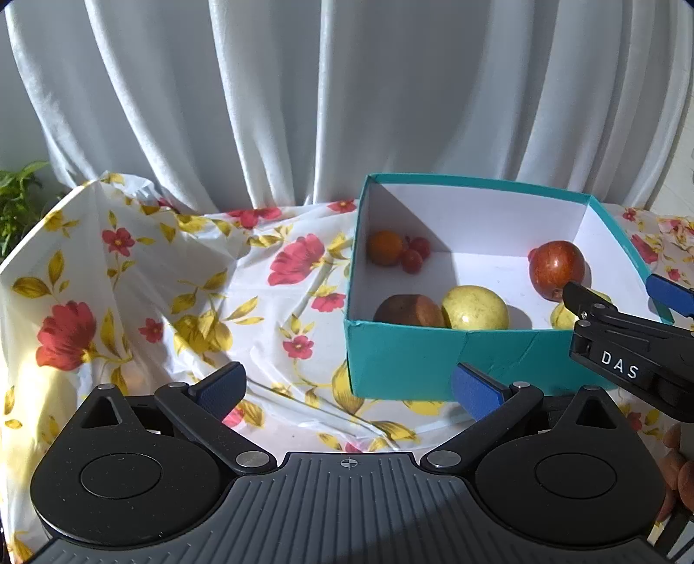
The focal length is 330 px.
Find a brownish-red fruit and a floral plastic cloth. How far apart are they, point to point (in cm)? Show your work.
Brownish-red fruit: at (407, 310), depth ≈ 26.9 cm
Floral plastic cloth: at (182, 277), depth ≈ 36.1 cm
Difference in the image plane ≈ 25.4 cm
Depth difference = 36.1 - 26.9 = 9.2 cm
Straight-line distance = √(difference in the image plane² + depth difference²) = √(25.4² + 9.2²) = 27.0 cm
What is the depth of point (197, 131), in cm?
40.9
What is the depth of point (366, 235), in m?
0.35
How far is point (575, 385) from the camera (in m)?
0.23
